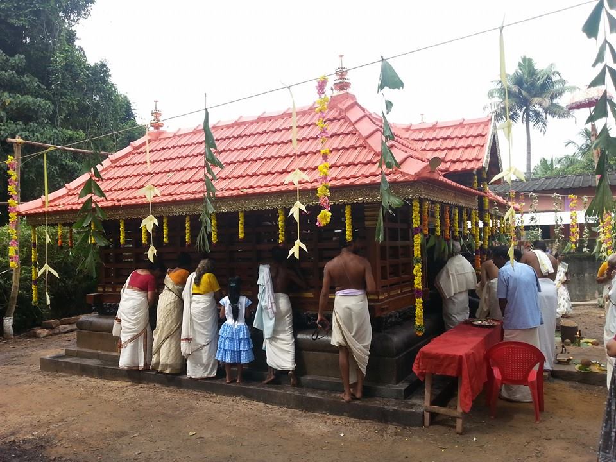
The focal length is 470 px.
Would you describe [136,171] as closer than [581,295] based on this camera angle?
Yes

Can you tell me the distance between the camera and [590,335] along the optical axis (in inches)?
382

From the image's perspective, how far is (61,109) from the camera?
1664 centimetres

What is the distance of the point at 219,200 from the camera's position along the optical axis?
634cm

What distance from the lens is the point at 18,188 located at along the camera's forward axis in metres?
9.77

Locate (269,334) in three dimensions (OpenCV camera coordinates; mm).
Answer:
(-499, 1332, 6000)

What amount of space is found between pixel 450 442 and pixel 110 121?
1821cm

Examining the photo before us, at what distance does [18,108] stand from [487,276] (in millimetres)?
15319

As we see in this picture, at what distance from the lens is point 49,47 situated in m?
17.4

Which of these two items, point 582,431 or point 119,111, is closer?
point 582,431

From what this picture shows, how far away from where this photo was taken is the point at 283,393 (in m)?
5.68

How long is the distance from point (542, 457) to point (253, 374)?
362cm

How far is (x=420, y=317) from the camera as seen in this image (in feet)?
18.0

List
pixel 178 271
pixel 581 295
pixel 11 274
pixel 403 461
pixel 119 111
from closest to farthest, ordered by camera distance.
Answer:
pixel 403 461, pixel 178 271, pixel 11 274, pixel 581 295, pixel 119 111

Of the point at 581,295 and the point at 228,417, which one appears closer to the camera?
the point at 228,417

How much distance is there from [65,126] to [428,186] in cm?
1634

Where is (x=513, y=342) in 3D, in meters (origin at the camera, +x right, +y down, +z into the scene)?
(2.13, 1.15, 4.84)

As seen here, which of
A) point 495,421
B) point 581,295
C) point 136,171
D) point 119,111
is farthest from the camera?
point 119,111

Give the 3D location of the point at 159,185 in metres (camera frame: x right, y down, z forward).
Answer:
(-2.37, -0.72, 7.44)

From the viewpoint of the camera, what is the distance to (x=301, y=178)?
18.5 ft

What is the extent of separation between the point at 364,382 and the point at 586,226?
39.4 ft

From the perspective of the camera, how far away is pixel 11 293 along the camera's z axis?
34.0 ft

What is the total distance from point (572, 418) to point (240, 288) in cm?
425
